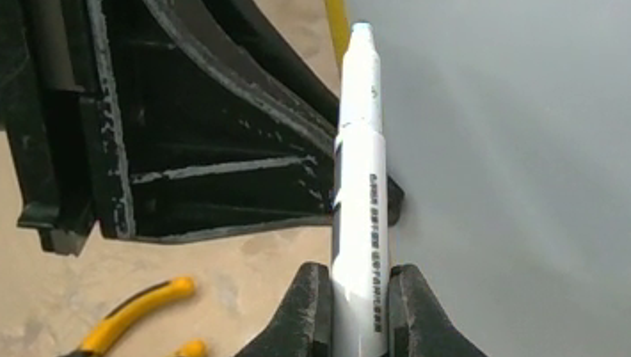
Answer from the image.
So how far away from us is the surface at [381, 176] in this picture in mm? A rough figure will do. Format: JSON
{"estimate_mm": 145}
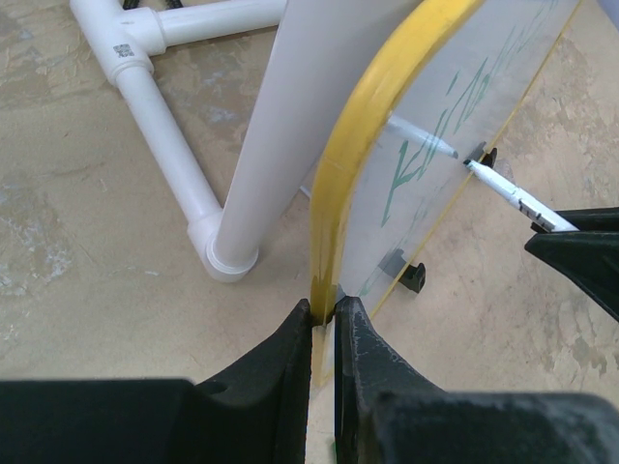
So how far away from us is the surface at [568, 88] in this picture in mm? A rough figure will do. Format: JSON
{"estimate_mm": 485}
